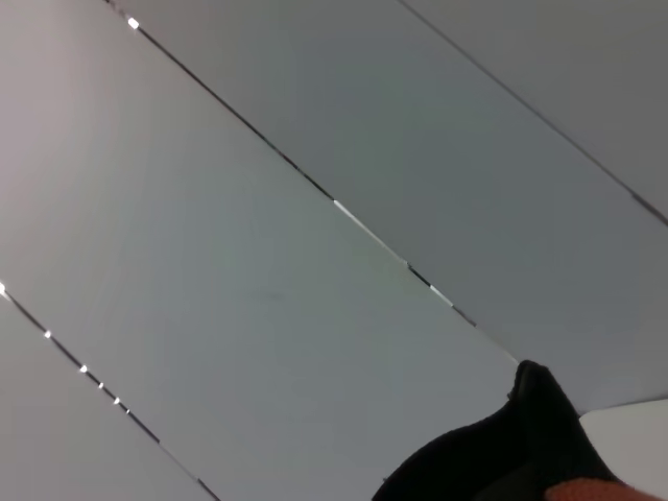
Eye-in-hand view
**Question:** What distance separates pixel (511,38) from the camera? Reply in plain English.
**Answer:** Pixel (511,38) appears at a camera distance of 0.516 m.

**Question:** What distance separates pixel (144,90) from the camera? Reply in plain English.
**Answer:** Pixel (144,90) appears at a camera distance of 0.924 m.

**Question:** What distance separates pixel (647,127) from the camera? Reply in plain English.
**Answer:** Pixel (647,127) appears at a camera distance of 0.488 m.

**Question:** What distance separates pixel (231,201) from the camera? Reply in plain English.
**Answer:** Pixel (231,201) appears at a camera distance of 0.894 m.

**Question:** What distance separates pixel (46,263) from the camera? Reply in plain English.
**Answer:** Pixel (46,263) appears at a camera distance of 0.826 m.

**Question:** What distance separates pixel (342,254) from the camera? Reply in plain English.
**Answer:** Pixel (342,254) appears at a camera distance of 0.900 m.

